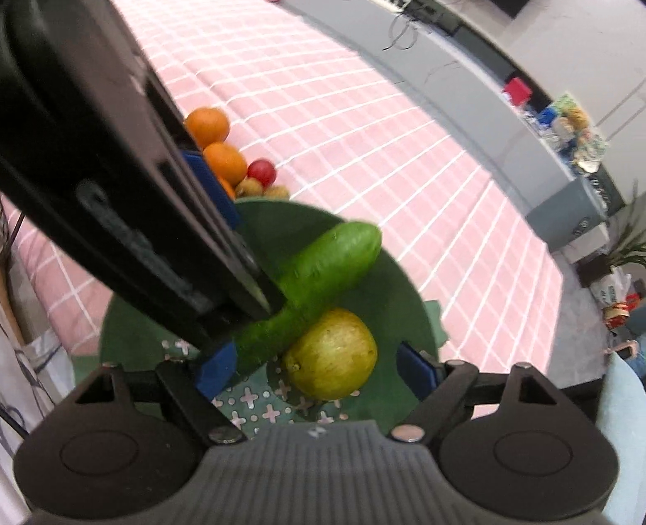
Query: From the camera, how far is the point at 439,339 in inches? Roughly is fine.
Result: about 8 inches
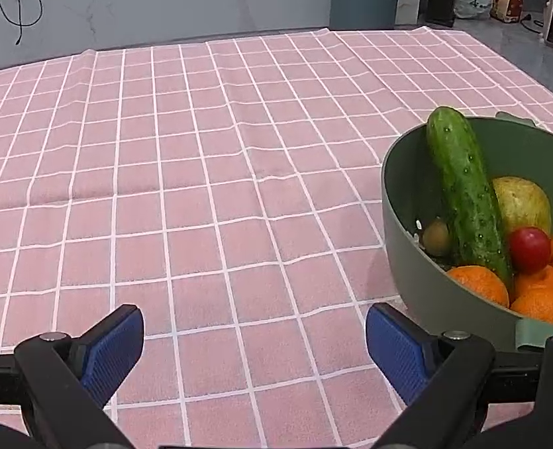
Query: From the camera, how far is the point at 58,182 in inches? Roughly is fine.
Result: about 15 inches
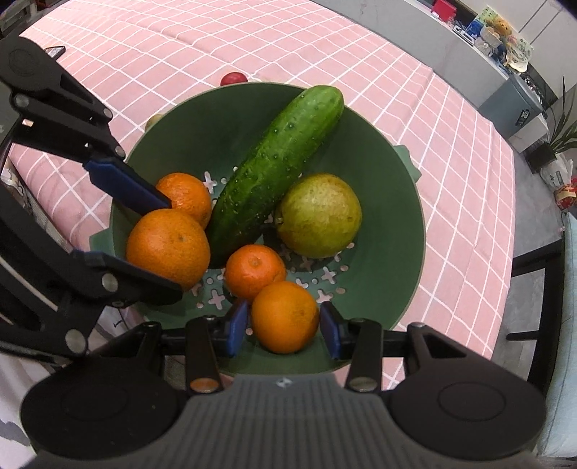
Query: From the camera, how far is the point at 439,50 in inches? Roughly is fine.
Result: about 40 inches
